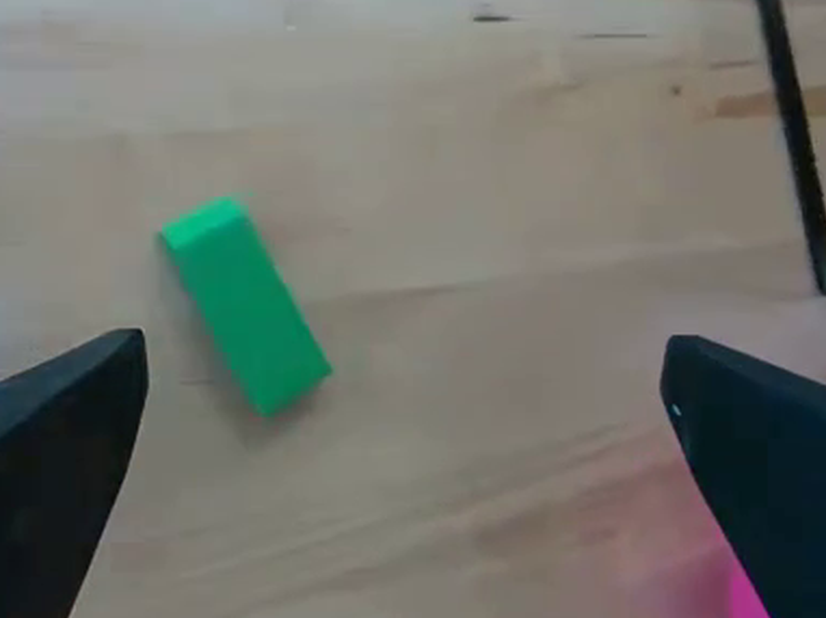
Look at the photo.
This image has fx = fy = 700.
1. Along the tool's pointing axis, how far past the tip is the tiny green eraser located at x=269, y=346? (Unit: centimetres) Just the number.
4.8
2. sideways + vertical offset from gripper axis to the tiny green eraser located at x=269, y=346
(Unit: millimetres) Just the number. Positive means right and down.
[-31, 22]
